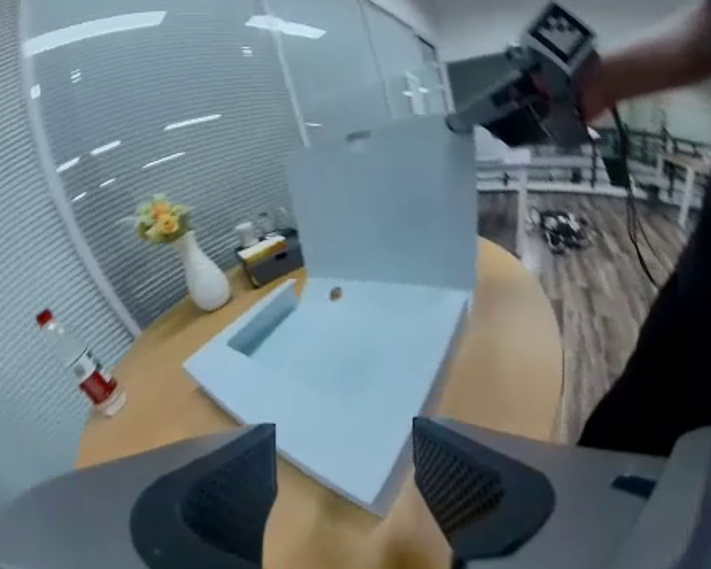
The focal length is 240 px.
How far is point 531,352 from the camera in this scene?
0.240 m

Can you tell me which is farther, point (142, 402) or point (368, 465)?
point (142, 402)

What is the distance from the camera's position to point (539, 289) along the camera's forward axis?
0.326 meters

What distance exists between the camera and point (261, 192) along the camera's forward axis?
1033 mm

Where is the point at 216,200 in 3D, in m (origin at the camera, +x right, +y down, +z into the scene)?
(-0.557, -0.347, 0.871)

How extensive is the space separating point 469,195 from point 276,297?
1.129ft

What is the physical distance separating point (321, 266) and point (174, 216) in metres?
0.331

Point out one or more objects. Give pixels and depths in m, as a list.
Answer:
- box (342, 360): 0.313 m

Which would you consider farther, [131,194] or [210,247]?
[210,247]

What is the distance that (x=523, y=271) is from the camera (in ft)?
1.229

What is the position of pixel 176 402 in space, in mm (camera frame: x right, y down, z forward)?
(-288, 189, 308)

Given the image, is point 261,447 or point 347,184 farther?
point 347,184

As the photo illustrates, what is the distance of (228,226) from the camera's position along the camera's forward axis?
926 mm

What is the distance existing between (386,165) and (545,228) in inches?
98.79

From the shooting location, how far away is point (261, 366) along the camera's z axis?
0.256 metres

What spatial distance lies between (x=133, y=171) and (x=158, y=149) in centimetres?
12.6

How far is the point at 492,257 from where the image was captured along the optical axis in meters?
0.446

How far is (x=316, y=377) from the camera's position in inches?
11.64
